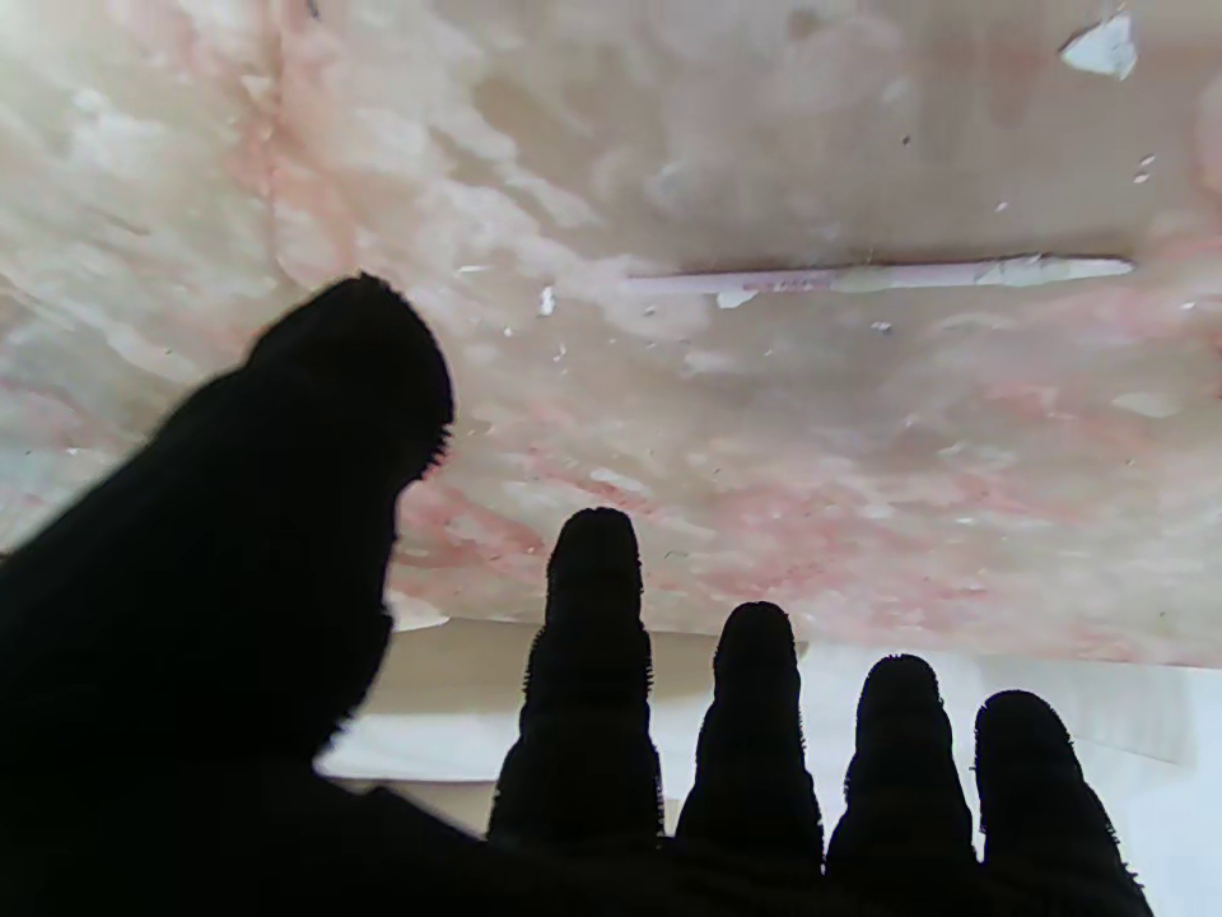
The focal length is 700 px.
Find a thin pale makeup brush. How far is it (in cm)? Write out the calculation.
Position in the image: (878, 277)
Endpoints: (649, 294), (1133, 267)
Size in pixels = √((1133 − 649)² + (294 − 267)²) = 485 px
Actual size ≈ 14.2 cm
Distance from the camera = focal length × actual size ÷ size in pixels = 700 × 14.2 ÷ 485 = 20.5 cm
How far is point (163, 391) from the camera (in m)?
0.363
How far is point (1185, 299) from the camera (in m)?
0.195
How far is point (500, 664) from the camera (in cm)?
61.0
